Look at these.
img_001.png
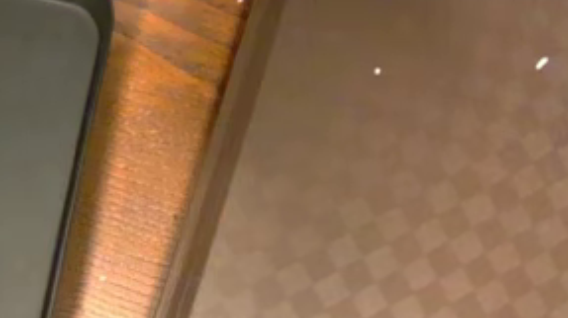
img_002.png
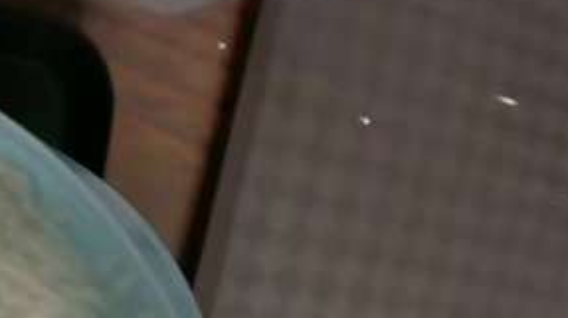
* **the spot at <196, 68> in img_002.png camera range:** 24.5 cm
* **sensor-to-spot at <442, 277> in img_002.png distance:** 29.5 cm
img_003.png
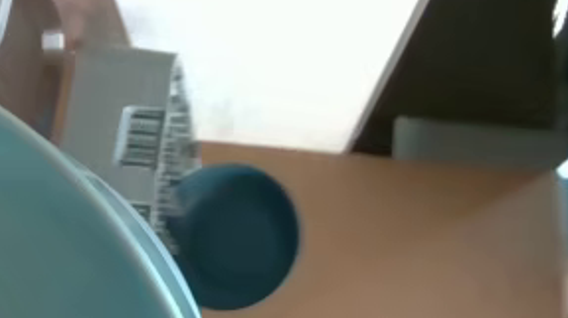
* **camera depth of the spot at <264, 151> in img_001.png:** 28.3 cm
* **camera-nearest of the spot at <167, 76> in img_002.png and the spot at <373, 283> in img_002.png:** the spot at <167, 76> in img_002.png
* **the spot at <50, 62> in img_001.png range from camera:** 26.9 cm
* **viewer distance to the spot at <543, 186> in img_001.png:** 30.5 cm
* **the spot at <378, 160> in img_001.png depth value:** 29.2 cm
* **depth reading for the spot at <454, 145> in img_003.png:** 141.0 cm
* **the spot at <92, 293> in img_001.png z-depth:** 27.0 cm
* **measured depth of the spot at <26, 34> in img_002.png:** 21.6 cm
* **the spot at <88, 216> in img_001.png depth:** 27.1 cm
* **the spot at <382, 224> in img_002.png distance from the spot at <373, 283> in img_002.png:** 2.6 cm
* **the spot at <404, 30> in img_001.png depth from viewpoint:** 29.6 cm
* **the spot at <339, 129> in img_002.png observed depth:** 27.0 cm
